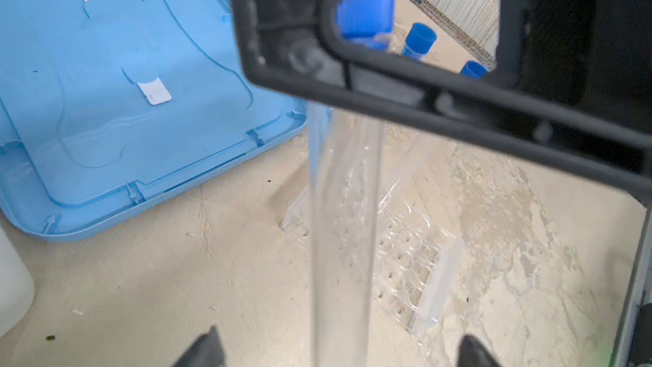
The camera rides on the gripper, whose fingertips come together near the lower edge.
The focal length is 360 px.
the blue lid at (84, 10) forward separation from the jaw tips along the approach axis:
0.31 metres
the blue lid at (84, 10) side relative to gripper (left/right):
Left
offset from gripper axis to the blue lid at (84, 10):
Left by 0.24 metres; up by 0.05 metres
